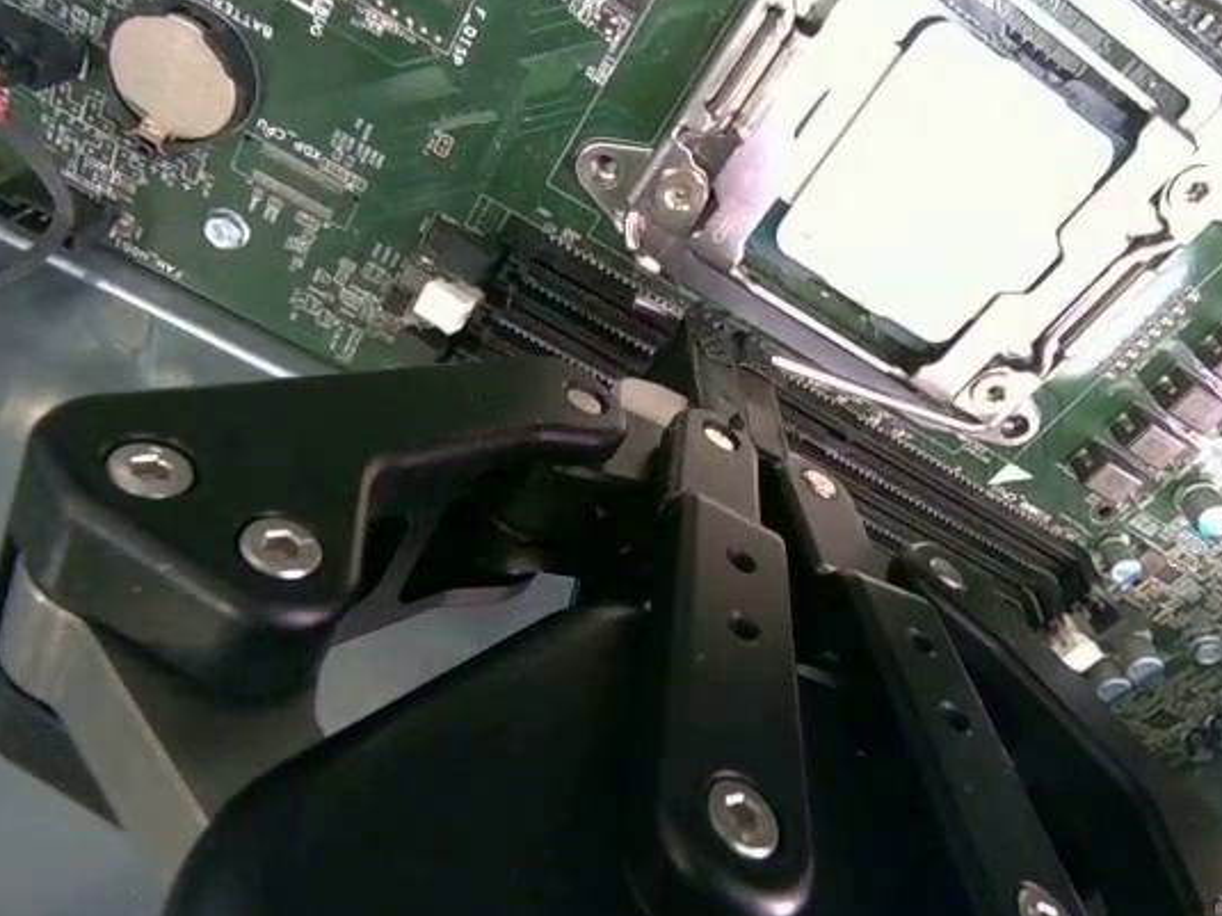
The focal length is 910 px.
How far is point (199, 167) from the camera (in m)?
0.16
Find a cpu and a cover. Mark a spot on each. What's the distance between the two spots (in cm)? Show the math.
Cpu: pixel (939, 181), depth: about 14.4 cm
Cover: pixel (1168, 181), depth: about 14.4 cm
Difference across the image: about 3.7 cm
Depth difference = 14.4 - 14.4 = 0.0 cm
Straight-line distance = sqrt(difference across the image^2 + depth difference^2) = sqrt(3.7^2 + 0.0^2) = 3.7 cm
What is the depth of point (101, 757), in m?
0.07
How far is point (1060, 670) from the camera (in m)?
0.11
